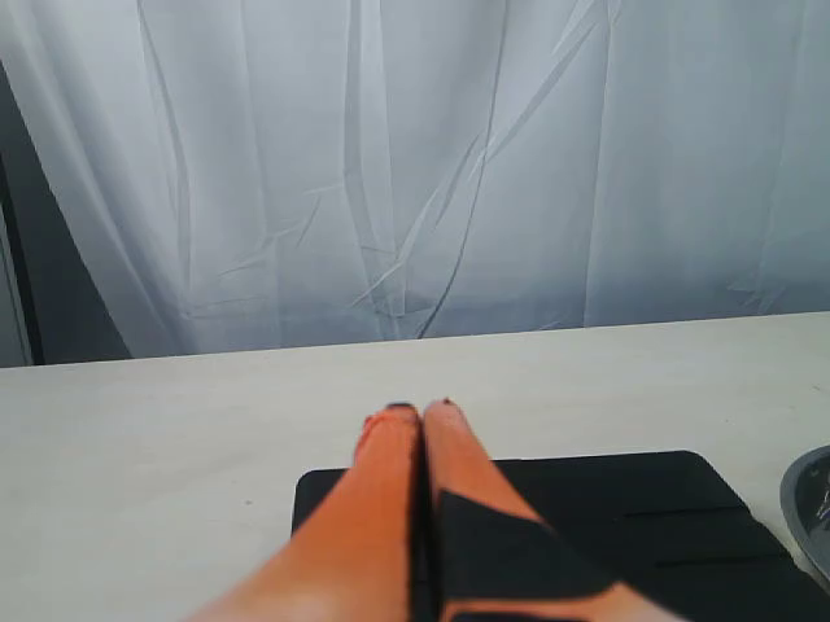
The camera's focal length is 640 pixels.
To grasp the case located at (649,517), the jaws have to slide right.
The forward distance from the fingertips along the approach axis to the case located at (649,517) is 21.4 cm.
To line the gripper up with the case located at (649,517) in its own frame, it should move 14.1 cm to the right and 19.8 cm down.
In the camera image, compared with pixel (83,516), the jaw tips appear higher.
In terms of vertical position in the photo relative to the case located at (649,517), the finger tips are further up.
